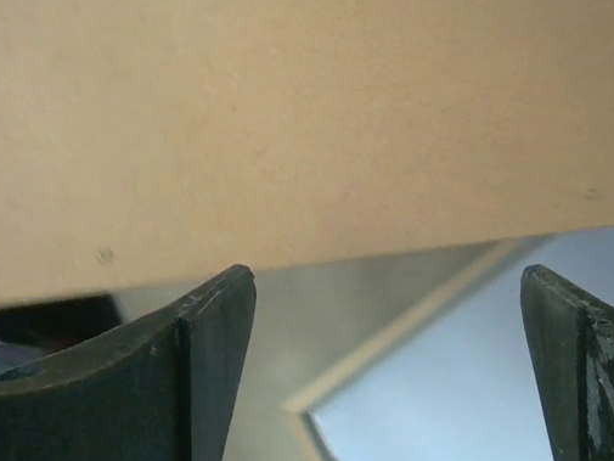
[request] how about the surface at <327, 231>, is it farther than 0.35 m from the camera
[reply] No.
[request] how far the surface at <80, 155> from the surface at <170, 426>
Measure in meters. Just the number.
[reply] 0.152
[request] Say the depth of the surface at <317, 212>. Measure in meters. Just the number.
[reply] 0.194
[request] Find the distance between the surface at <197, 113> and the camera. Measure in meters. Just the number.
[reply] 0.218
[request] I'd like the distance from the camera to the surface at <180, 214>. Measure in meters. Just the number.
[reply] 0.205
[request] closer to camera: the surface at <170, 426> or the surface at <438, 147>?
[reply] surface at <170, 426>
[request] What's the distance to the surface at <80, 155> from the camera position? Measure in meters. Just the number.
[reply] 0.222
